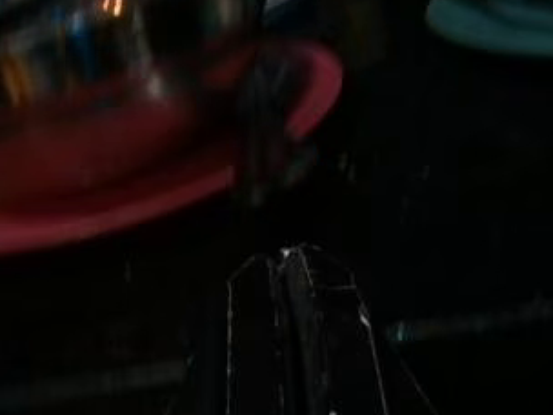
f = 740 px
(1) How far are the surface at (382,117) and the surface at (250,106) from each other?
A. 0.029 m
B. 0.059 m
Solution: B
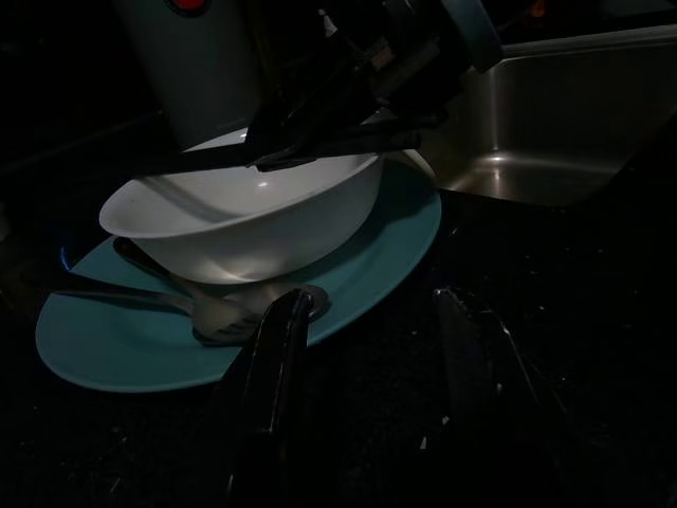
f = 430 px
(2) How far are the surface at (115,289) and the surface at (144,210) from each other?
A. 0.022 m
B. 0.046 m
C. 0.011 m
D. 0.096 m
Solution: B
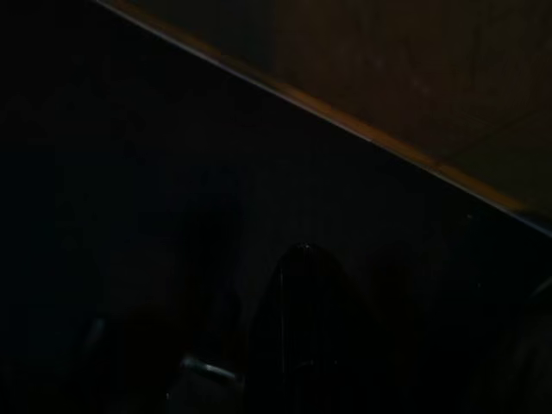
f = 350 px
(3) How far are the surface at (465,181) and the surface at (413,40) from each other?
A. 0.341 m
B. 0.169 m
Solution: A
